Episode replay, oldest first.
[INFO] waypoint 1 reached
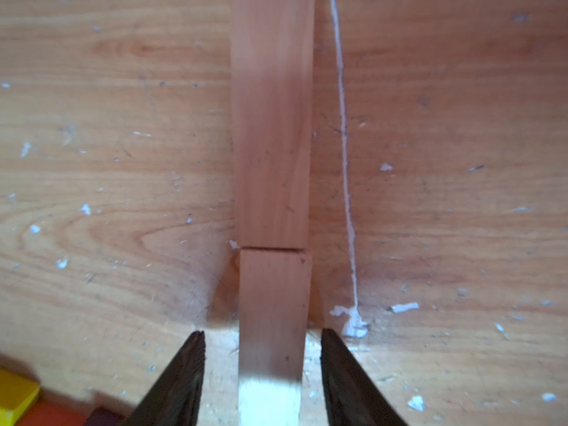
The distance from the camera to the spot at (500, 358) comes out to 10.5 cm.
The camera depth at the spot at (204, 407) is 11.4 cm.
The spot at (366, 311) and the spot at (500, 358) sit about 5.6 cm from each other.
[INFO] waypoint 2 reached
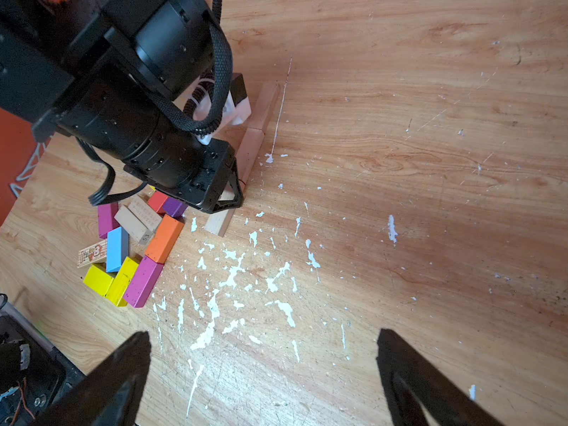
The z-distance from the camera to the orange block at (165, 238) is 32.6 cm.
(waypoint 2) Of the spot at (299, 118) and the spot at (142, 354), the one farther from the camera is the spot at (299, 118).
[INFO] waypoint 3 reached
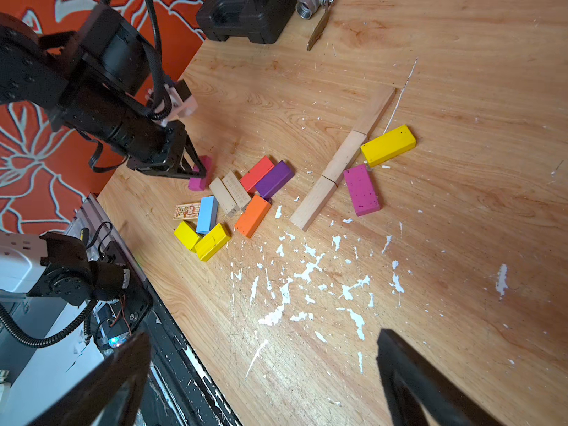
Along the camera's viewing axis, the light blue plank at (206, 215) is 40.0 cm out.
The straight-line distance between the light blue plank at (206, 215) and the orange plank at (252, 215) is 9.1 cm.
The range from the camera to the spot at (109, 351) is 39.6 cm.
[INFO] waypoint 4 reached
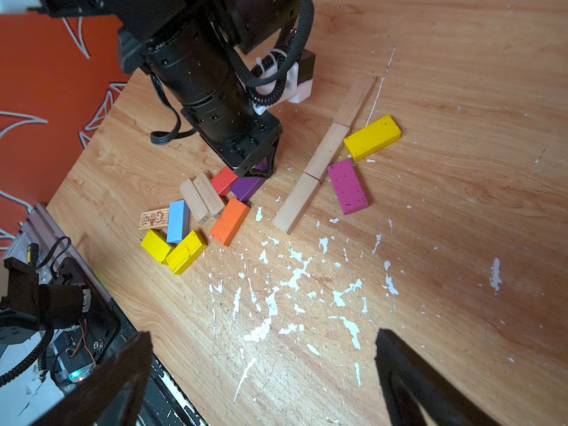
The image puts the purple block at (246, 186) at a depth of 33.6 cm.
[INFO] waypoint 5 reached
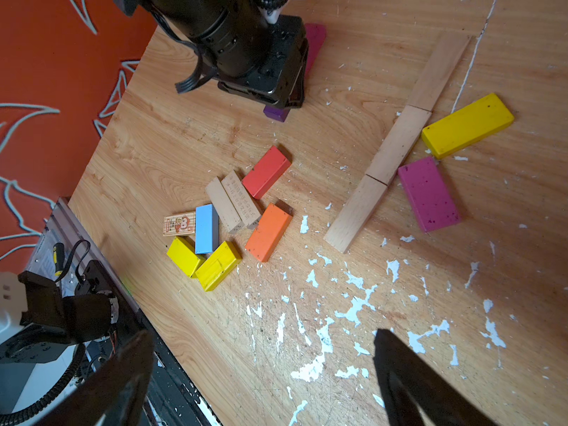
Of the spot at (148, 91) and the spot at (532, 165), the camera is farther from the spot at (148, 91).
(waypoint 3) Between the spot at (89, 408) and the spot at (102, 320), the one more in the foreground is the spot at (89, 408).
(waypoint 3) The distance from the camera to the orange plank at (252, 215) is 36.7 cm.
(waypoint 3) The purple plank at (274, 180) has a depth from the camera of 37.3 cm.
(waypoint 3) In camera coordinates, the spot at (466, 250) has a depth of 26.9 cm.
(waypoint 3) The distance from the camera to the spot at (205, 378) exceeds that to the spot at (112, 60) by 8.7 cm.
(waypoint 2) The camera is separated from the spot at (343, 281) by 26.6 cm.
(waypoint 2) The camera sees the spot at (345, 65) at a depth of 35.0 cm.
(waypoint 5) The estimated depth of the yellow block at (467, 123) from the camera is 22.7 cm.
